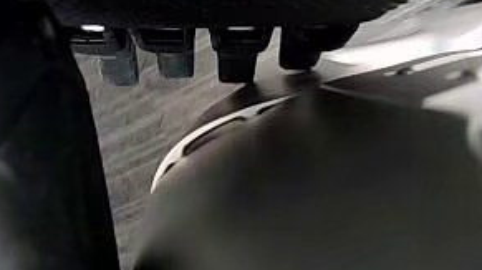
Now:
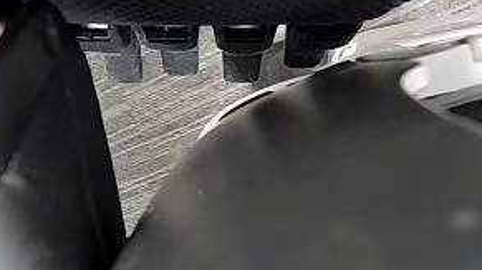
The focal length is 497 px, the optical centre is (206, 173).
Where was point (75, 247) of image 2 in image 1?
on the gripper
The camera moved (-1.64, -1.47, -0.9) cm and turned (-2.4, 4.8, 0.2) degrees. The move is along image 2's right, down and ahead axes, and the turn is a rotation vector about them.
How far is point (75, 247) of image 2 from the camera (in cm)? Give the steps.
In image 1: it moves with the camera, so can't triangulate
Estimated depth: about 6.6 cm
